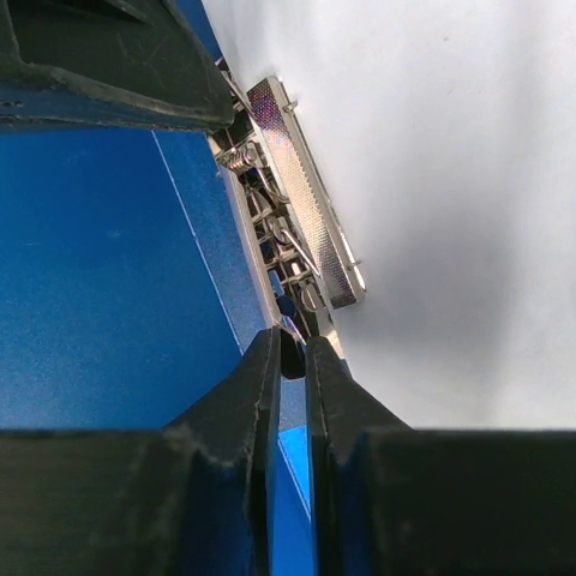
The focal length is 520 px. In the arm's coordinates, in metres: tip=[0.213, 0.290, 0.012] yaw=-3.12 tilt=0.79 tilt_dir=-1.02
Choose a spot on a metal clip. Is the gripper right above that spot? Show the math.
Metal clip: pixel (304, 193)
Going straight down, the gripper lands at: (314, 332)
Gap right in the image ≈ -0.001 m
Gap up in the image ≈ 0.042 m
Image right, in the arm's axes = (cos(yaw), sin(yaw)) = (cos(-3.12), sin(-3.12)) = (-1.000, -0.022)
Image up, in the arm's axes = (-sin(yaw), cos(yaw)) = (0.022, -1.000)
Move = gap right * image right + gap up * image up = -0.001 * (-1.000, -0.022) + 0.042 * (0.022, -1.000) = (0.002, -0.042) m
Goal = tip + move = (0.213, 0.290) + (0.002, -0.042) = (0.215, 0.248) m
Distance to move = sqrt(0.002^2 + (-0.042)^2) = 0.042 m
Lined up (within 0.02 m)? 0.042 >= 0.02, so no
